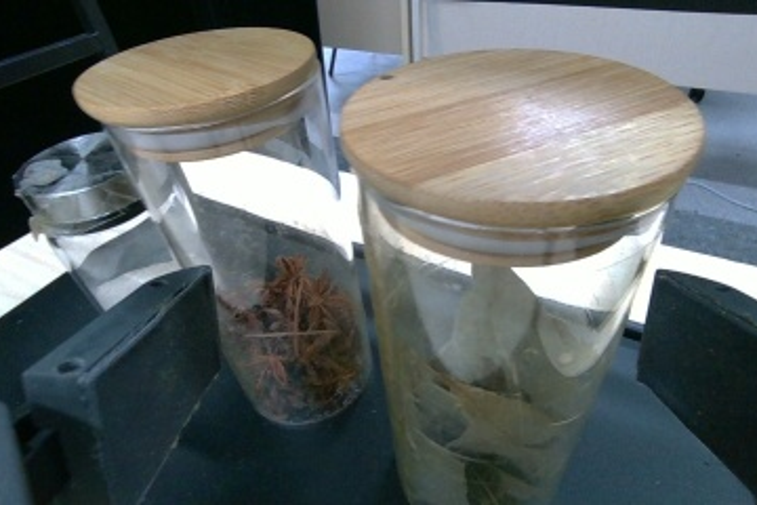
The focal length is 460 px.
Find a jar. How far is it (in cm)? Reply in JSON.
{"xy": [207, 99], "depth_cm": 11.0}
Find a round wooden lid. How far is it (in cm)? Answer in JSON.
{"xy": [503, 137], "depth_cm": 8.1}
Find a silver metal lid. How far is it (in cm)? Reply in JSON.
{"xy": [74, 188], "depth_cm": 18.1}
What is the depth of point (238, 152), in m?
0.12
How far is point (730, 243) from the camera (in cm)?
122.8
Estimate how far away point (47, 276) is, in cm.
32.2
